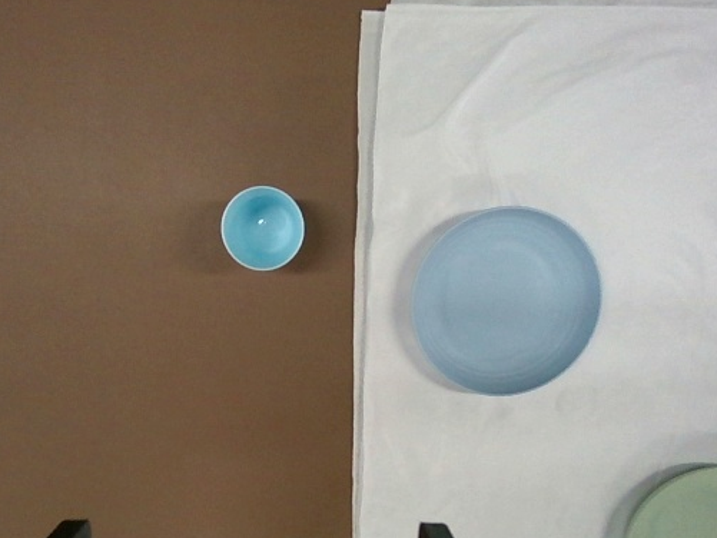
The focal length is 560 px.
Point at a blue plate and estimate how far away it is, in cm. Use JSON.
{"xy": [505, 295], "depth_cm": 59.0}
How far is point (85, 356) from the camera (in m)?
0.617
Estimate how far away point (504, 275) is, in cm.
58.6
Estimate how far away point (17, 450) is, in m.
0.638
